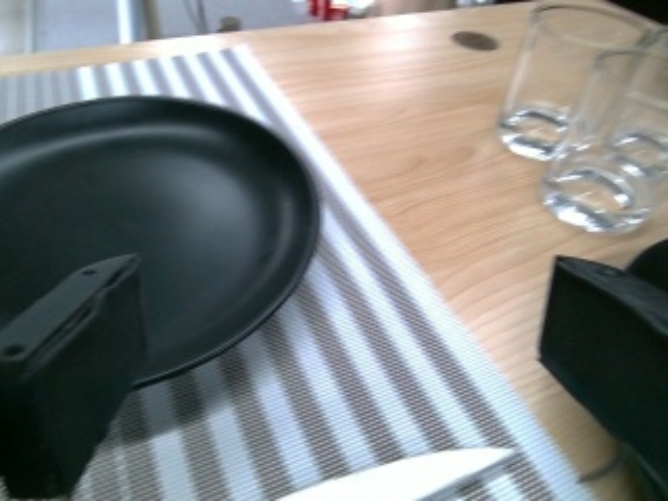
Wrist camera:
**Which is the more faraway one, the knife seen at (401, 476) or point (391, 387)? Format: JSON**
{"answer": "point (391, 387)"}

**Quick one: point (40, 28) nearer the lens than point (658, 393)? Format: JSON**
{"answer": false}

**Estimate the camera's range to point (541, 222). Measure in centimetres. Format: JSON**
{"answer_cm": 28.9}

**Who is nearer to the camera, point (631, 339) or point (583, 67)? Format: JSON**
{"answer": "point (631, 339)"}

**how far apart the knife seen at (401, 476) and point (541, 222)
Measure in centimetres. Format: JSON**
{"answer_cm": 18.6}

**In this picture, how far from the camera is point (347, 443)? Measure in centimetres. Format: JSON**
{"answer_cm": 18.1}

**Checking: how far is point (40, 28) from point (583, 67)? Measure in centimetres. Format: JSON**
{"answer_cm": 229.6}

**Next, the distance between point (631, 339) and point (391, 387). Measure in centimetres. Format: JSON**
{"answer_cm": 14.0}

